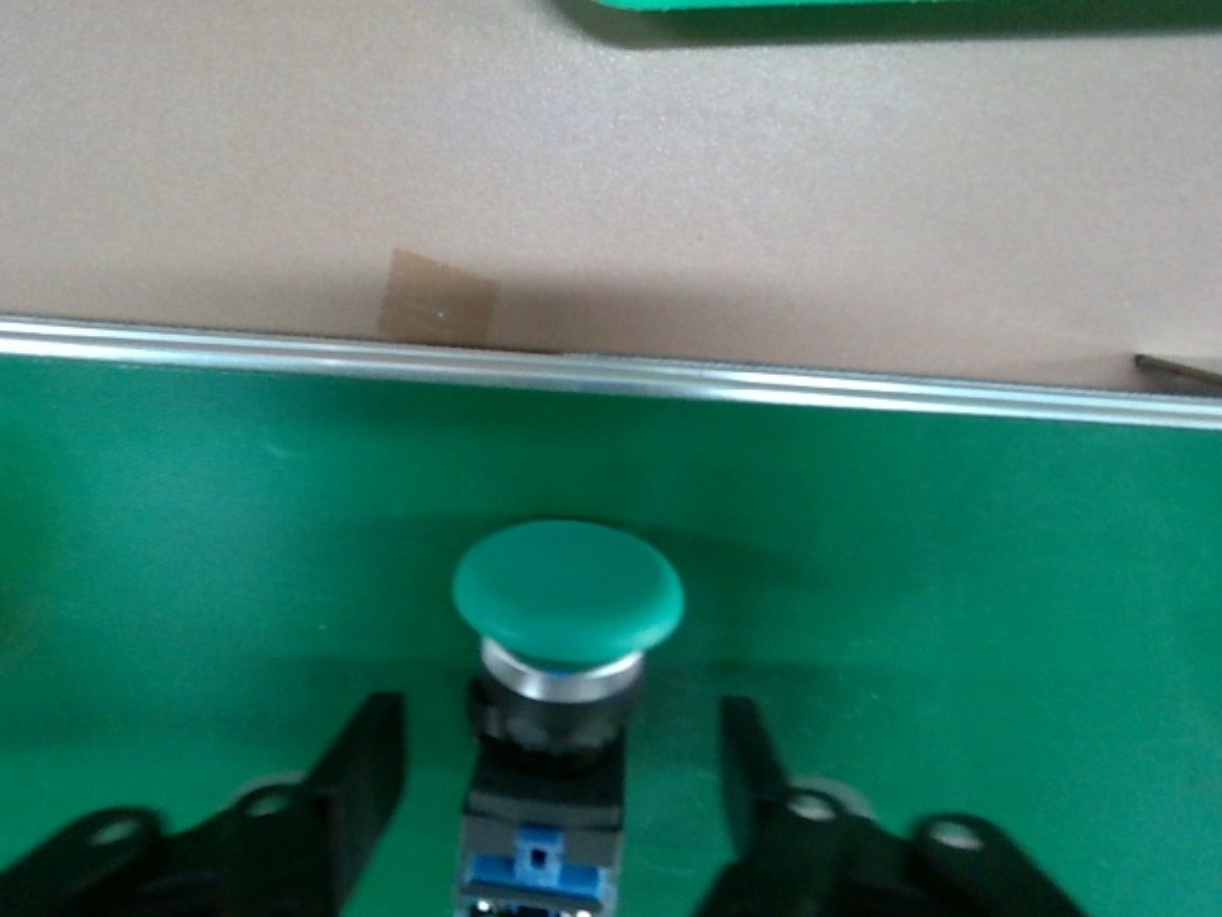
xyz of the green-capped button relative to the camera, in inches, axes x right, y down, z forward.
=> (-0.3, 0.9, 5.1)
